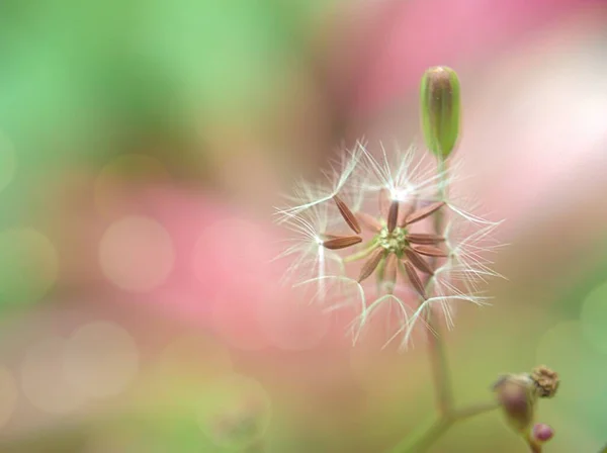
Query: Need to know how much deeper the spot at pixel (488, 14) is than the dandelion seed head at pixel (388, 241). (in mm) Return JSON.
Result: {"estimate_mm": 31}
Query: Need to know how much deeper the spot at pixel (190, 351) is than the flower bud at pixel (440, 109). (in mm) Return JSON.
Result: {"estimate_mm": 27}
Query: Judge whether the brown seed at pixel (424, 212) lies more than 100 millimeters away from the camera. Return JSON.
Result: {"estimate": false}
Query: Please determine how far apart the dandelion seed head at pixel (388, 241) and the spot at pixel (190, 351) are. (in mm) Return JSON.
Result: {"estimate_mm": 32}
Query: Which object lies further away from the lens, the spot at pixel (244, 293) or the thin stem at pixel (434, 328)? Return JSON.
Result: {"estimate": "spot at pixel (244, 293)"}
